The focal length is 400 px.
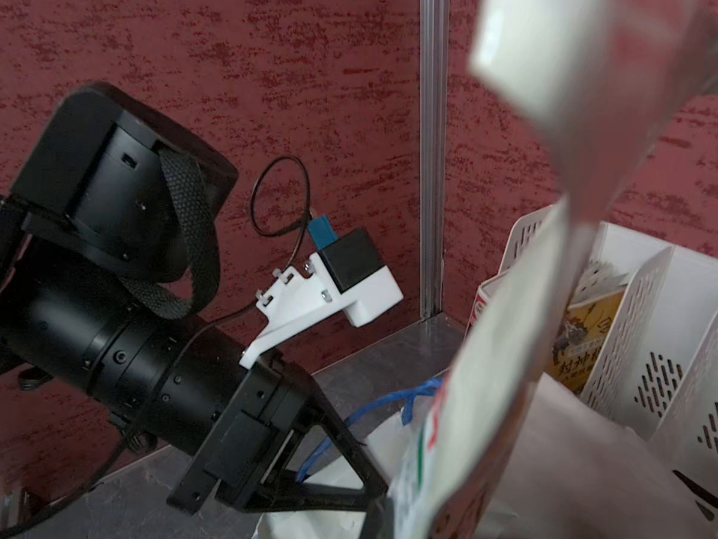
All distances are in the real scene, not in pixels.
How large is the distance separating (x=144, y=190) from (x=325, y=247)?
0.288 ft

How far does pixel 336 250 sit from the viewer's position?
22.2cm

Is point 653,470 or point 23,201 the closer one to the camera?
point 23,201

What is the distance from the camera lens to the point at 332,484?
225mm

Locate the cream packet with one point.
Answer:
(476, 408)

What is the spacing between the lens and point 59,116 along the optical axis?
6.64 inches

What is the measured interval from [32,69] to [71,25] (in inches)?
2.27

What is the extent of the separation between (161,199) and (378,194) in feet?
1.843

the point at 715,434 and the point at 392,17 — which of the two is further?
the point at 392,17

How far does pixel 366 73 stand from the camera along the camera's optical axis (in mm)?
633

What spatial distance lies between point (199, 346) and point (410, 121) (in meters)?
0.593

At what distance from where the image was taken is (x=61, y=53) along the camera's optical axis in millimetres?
458

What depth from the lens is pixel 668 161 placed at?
422 mm

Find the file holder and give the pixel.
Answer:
(693,346)

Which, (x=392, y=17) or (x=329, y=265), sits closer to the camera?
(x=329, y=265)

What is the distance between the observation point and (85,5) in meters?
0.455

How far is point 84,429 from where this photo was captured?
0.603 m

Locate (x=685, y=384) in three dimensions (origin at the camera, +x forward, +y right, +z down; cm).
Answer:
(37.6, 32.9, 10.8)

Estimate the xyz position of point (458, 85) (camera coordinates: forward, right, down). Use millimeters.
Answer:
(658, 164, -274)
